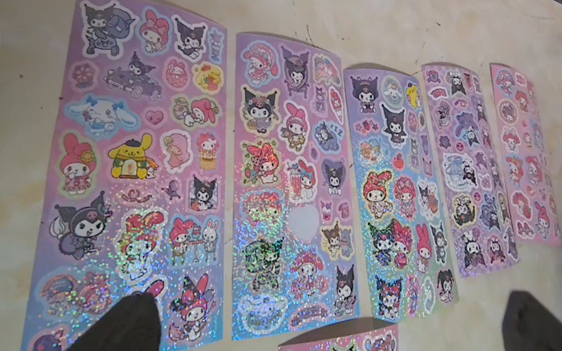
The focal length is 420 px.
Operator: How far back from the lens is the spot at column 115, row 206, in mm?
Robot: around 215 mm
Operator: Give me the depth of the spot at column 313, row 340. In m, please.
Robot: around 0.263 m
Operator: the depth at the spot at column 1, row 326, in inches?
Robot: around 7.6 in
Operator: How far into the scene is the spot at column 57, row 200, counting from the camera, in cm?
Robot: around 20.6 cm
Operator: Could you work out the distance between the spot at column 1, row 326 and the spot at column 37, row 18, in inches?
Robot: around 5.1 in
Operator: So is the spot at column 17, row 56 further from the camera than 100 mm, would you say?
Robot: yes
